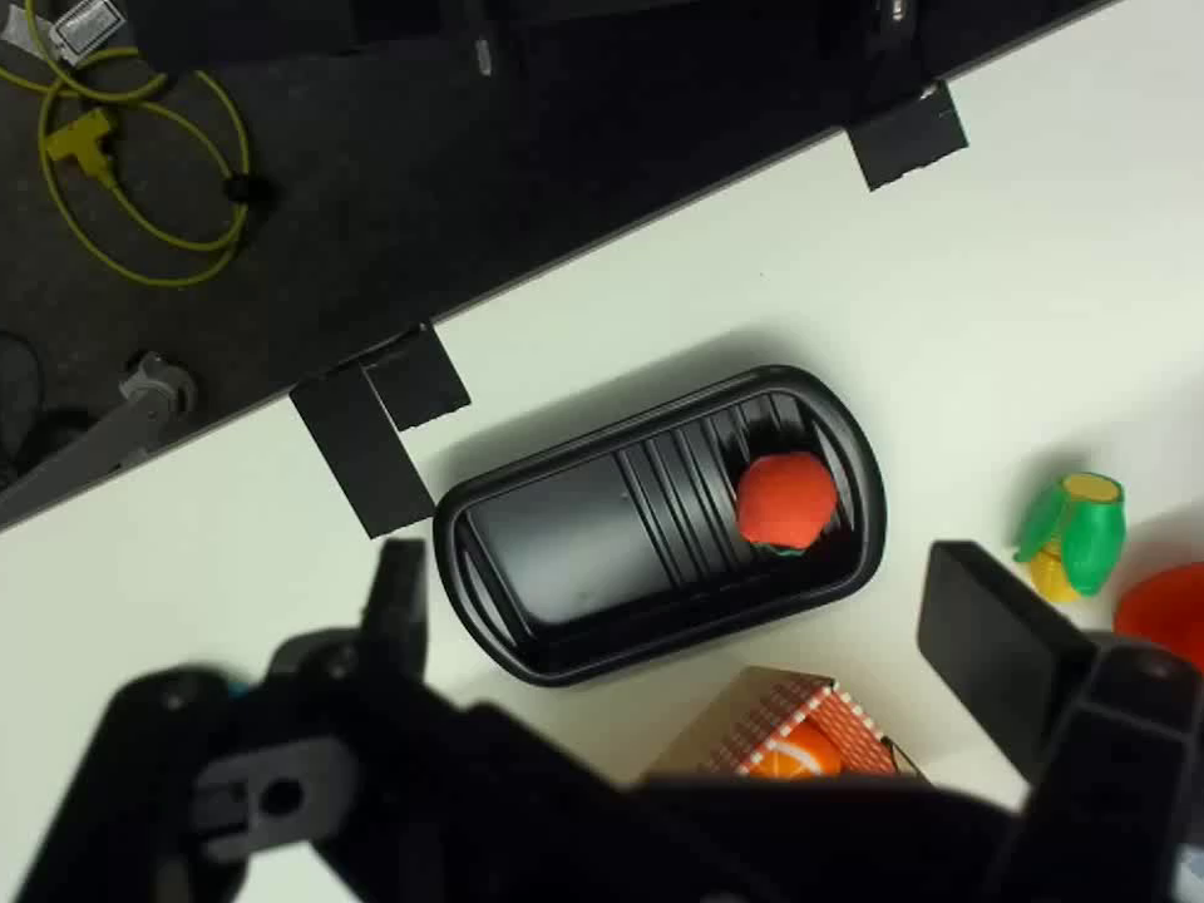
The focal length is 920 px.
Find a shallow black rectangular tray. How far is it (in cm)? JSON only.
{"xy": [603, 572], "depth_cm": 58.4}
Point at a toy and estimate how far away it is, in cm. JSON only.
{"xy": [1071, 534], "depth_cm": 48.2}
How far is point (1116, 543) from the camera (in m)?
0.481
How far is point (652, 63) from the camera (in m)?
1.229
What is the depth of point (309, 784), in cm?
11.5
